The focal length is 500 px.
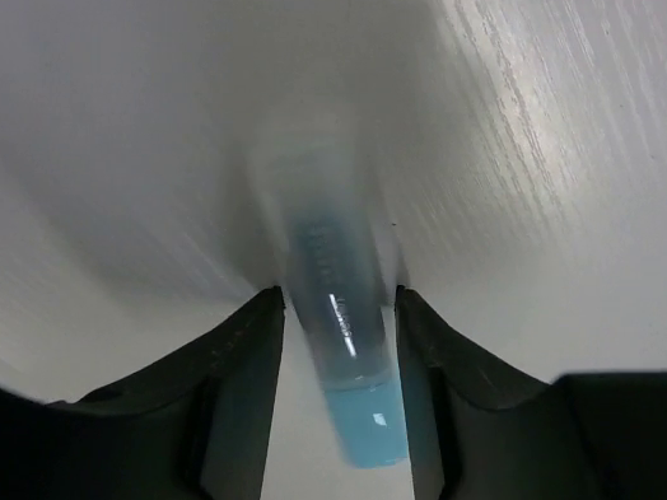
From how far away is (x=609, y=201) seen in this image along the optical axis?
129 mm

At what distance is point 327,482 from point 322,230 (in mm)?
124

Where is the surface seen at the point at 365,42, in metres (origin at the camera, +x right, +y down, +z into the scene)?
(0.007, -0.045, 0.107)

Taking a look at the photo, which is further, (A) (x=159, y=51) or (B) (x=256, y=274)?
(B) (x=256, y=274)

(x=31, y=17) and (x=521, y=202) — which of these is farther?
(x=521, y=202)

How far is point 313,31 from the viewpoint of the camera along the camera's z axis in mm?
106

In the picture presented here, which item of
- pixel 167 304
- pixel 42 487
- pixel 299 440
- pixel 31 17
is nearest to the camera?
pixel 42 487

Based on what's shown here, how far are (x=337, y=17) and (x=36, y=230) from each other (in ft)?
0.32

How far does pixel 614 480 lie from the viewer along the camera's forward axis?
0.109 feet

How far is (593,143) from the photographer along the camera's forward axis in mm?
120

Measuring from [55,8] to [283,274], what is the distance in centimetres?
8.2

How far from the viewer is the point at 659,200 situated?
12.9 centimetres

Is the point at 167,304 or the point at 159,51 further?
the point at 167,304

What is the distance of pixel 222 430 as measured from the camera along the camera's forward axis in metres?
0.09

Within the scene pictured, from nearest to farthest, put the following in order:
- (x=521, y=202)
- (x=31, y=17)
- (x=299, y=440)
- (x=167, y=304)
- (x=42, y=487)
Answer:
(x=42, y=487) < (x=31, y=17) < (x=521, y=202) < (x=167, y=304) < (x=299, y=440)

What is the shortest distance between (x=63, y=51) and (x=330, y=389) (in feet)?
0.37

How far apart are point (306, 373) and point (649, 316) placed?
0.11 m

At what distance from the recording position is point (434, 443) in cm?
8.4

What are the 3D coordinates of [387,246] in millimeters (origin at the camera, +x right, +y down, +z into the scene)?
(15, -1, 138)

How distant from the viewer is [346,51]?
0.11 meters

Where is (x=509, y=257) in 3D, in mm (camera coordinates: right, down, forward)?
(50, 2, 140)

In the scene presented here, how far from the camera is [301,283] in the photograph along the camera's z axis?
141 millimetres

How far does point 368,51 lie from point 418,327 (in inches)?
2.44
